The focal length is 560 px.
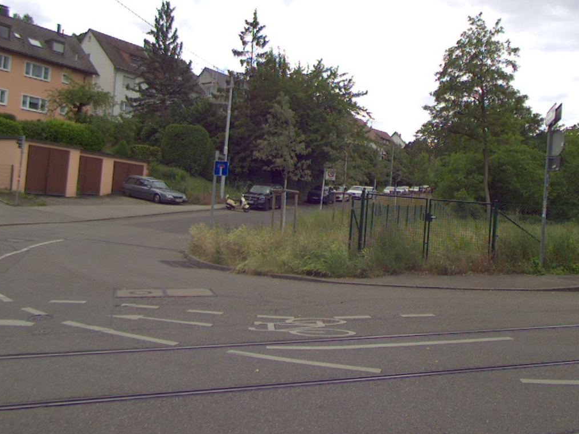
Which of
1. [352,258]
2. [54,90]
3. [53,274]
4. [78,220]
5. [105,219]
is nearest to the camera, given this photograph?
[53,274]

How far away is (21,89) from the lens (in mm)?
48541

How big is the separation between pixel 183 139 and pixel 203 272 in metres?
31.2

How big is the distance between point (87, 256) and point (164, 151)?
3003cm

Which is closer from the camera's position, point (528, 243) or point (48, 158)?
point (528, 243)

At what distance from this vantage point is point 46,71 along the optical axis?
50297 mm

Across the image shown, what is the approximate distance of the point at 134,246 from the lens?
15909 millimetres

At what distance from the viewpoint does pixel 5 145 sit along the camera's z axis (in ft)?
99.5

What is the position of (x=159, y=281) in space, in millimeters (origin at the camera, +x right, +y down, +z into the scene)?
(-2236, 1069, 9711)

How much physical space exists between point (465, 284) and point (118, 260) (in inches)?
290

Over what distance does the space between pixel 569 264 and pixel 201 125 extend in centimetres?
3285

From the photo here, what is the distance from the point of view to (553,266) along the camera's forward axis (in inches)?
510

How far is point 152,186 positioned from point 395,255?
79.7 feet

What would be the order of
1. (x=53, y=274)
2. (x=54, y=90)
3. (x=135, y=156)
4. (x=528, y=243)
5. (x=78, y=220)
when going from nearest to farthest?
1. (x=53, y=274)
2. (x=528, y=243)
3. (x=78, y=220)
4. (x=135, y=156)
5. (x=54, y=90)

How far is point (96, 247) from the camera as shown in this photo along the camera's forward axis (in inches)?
571

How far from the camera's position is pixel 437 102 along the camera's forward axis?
151ft

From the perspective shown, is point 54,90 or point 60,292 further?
point 54,90

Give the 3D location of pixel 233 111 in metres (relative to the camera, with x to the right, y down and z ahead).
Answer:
(-4.46, -8.14, 44.66)

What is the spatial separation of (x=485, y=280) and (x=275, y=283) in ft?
14.1

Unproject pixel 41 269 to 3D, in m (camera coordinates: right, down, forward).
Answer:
(-4.57, 0.93, 10.43)

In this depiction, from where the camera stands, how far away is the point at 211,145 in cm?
4419

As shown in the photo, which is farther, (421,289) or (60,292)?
(421,289)

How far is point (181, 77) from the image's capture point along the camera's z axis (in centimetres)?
5180
